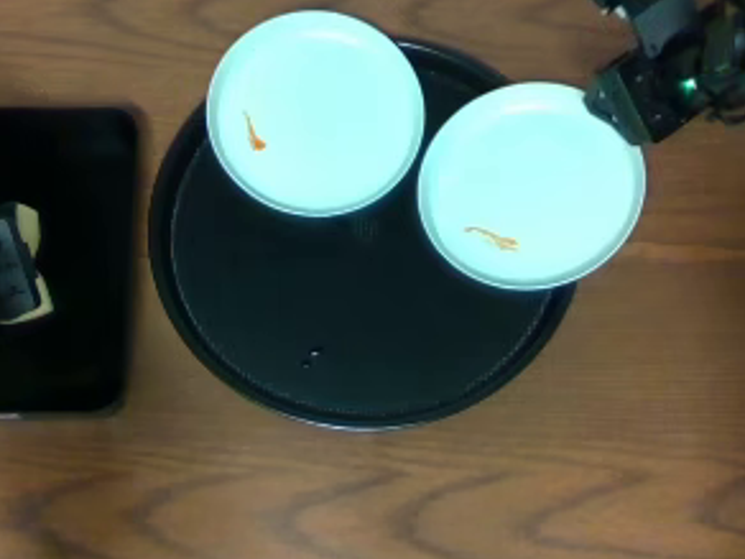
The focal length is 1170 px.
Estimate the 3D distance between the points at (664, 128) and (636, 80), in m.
0.042
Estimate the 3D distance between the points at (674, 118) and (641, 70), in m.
0.045
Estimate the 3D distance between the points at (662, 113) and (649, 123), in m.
0.013
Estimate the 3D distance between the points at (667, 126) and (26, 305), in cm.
47.4
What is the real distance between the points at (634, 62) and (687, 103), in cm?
4.8
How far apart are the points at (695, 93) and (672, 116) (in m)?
0.041
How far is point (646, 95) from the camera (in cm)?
84.6
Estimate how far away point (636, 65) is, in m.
0.841
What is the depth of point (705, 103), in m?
0.818
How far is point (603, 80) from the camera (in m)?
0.865
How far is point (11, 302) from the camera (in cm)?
77.6
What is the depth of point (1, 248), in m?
0.769
